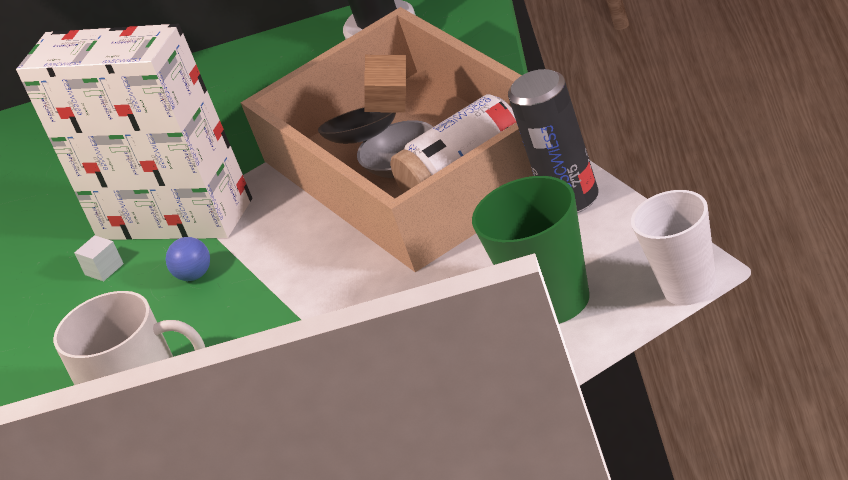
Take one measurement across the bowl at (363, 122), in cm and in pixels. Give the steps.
True size ≈ 7.5 cm
Edge pixels: (322, 135), (395, 114)
Size in the image = √((395 - 322)² + (135 - 114)²) = 76 px
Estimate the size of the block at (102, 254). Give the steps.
True size ≈ 4.2 cm
Edge pixels: (83, 271), (114, 245)
Size in the image = √((114 - 83)² + (271 - 245)²) = 40 px
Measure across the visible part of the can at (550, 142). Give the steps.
True size ≈ 5.2 cm
Edge pixels: (526, 151), (580, 133)
Size in the image = √((580 - 526)² + (151 - 133)²) = 57 px
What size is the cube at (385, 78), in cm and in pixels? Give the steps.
True size ≈ 5.5 cm
Edge pixels: (385, 55), (385, 111)
Size in the image = 111 - 55 = 56 px
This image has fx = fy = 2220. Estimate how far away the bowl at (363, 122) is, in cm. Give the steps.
Distance from the camera = focal length · true size / size in the image = 2220 · 7.5 / 76 = 219.1 cm
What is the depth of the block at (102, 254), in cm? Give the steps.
Distance from the camera = focal length · true size / size in the image = 2220 · 4.2 / 40 = 233.1 cm
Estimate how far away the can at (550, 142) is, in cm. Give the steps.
Distance from the camera = focal length · true size / size in the image = 2220 · 5.2 / 57 = 202.5 cm
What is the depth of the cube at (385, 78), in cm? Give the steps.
Distance from the camera = focal length · true size / size in the image = 2220 · 5.5 / 56 = 218.0 cm
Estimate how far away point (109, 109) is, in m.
2.132
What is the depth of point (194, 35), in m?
2.503
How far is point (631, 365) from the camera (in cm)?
282.2
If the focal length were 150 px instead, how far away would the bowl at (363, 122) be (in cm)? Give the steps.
Distance from the camera = focal length · true size / size in the image = 150 · 7.5 / 76 = 14.8 cm
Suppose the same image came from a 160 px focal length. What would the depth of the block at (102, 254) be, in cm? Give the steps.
Distance from the camera = focal length · true size / size in the image = 160 · 4.2 / 40 = 16.8 cm
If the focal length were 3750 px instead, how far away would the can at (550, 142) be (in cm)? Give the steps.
Distance from the camera = focal length · true size / size in the image = 3750 · 5.2 / 57 = 342.1 cm
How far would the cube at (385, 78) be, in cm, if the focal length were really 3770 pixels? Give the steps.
Distance from the camera = focal length · true size / size in the image = 3770 · 5.5 / 56 = 370.3 cm
